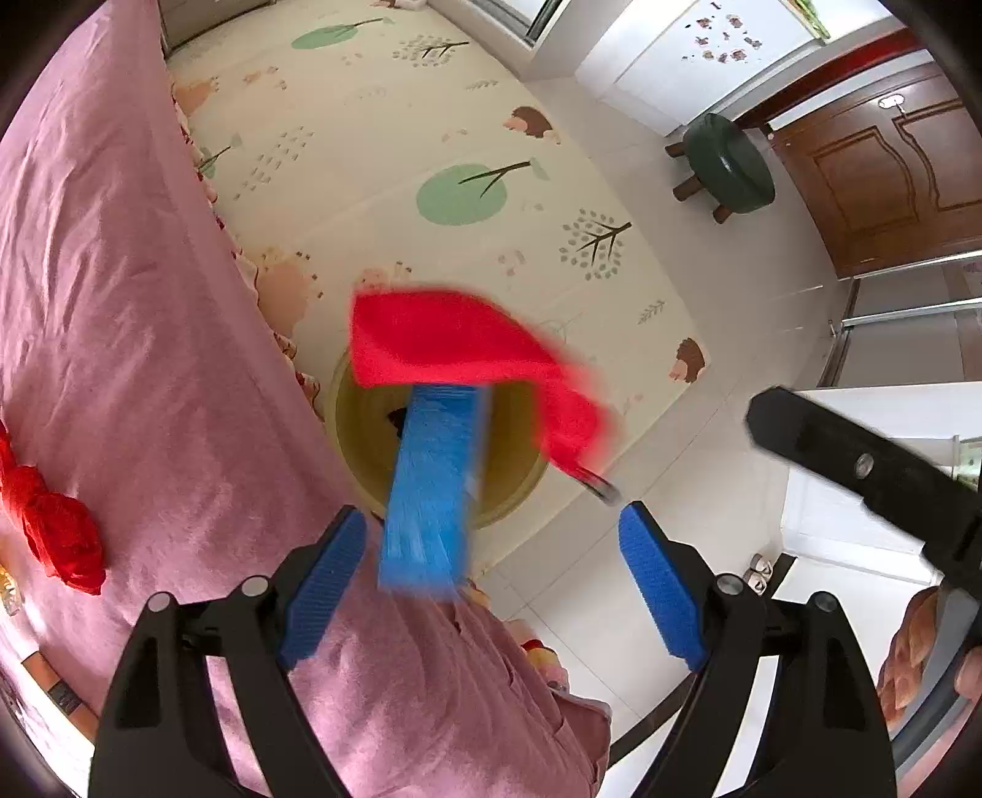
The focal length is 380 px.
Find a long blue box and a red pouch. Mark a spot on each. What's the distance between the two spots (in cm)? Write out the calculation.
Long blue box: pixel (433, 485), depth ~ 21.6 cm
Red pouch: pixel (455, 344), depth ~ 19.0 cm
Offset in the image plane ~ 7.9 cm
Depth offset = 21.6 - 19.0 = 2.6 cm
Total distance = sqrt(offset in the image plane**2 + depth offset**2) = sqrt(7.9**2 + 2.6**2) = 8.3 cm
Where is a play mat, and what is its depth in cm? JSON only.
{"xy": [381, 129], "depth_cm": 66.3}
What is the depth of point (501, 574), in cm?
74.4
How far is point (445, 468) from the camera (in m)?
0.22
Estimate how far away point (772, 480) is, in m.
1.07
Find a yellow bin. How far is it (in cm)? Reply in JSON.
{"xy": [516, 485], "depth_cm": 47.5}
